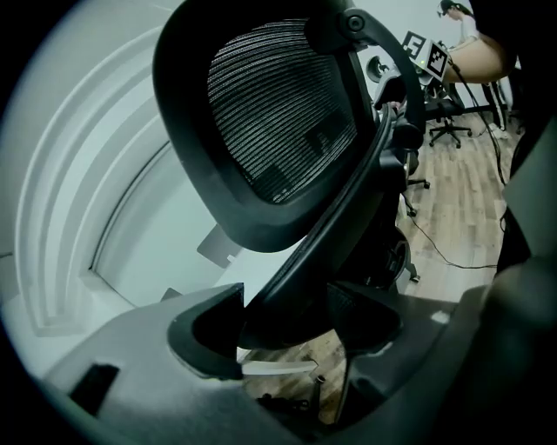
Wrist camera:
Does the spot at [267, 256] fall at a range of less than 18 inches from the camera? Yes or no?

no

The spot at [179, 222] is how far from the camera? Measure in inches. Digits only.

35.8

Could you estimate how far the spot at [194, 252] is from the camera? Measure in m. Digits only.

0.839

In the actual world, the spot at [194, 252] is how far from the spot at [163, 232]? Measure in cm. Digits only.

35.7

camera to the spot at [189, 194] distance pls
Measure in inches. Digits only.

36.5

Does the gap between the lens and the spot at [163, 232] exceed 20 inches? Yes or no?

yes

